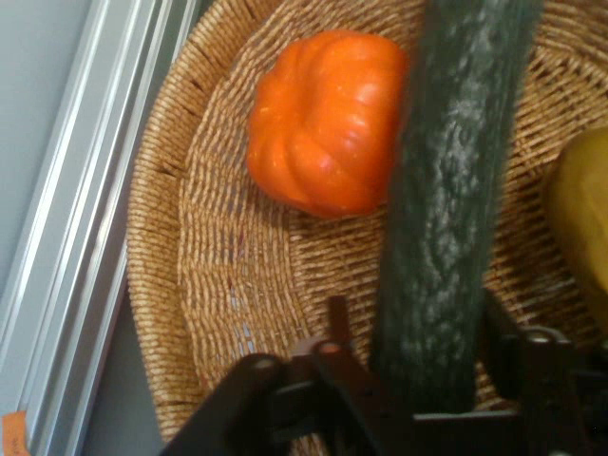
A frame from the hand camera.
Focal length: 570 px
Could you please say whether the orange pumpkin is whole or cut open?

The orange pumpkin is whole.

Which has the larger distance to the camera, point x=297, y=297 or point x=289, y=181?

point x=297, y=297

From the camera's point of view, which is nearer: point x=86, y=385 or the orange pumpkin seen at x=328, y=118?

orange pumpkin seen at x=328, y=118

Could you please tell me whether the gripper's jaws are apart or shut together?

Open, jaws apart

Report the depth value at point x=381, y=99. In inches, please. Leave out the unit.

8.2

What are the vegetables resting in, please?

A woven wicker basket

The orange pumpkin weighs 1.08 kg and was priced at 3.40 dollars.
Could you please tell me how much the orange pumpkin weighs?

The orange pumpkin weighs 1.08 kg.

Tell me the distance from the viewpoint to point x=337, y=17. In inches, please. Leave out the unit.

10.4

